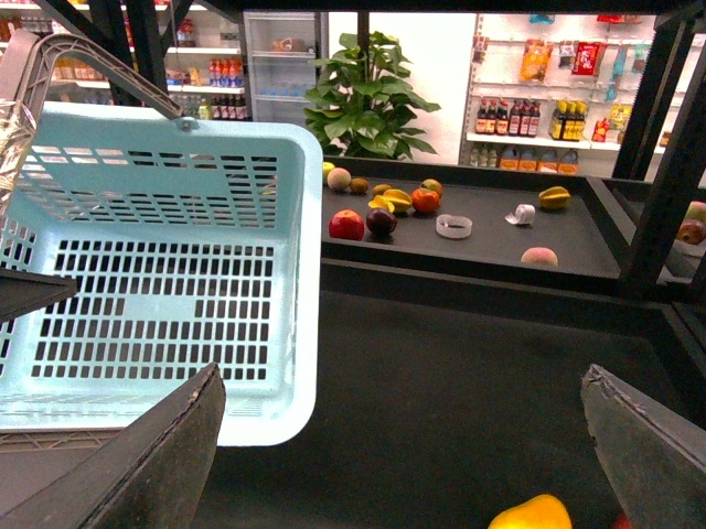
Question: what's the gap in depth from point (222, 310) to the peach located at (539, 256)
I need it in centimetres. Number only.
Answer: 46.0

Question: In three-dimensional space, how far apart are point (99, 366) and the peach located at (539, 256) in centimetres? Number only.
Answer: 87.8

Question: Depth to point (610, 247), please. I need it in centimetres. Number only.
Answer: 109.7

Question: How much distance separates the camera from point (268, 139) in centimetres? Number only.
Answer: 39.0

